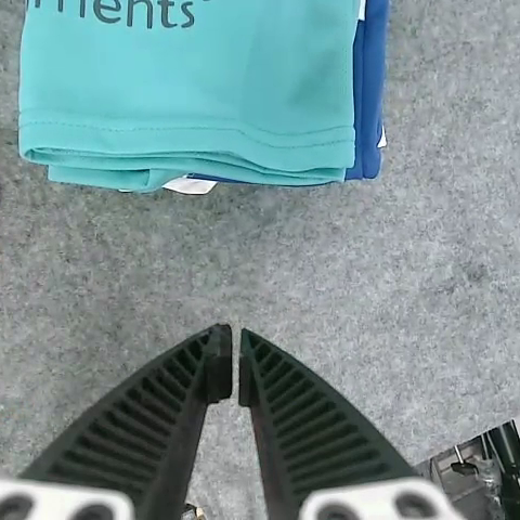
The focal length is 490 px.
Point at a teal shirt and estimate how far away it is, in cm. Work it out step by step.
Pixel: (192, 88)
Edge pixels: (18, 96), (382, 96)
Span in the image = 382 - 18 = 364 px
Physical span: about 15.7 cm
Depth = focal length * physical span / span in the image = 490 * 15.7 / 364 = 21.1 cm
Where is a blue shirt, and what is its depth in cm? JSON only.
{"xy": [374, 88], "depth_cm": 22.2}
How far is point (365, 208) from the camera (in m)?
0.287
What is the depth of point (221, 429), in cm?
28.7
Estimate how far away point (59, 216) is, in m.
0.257
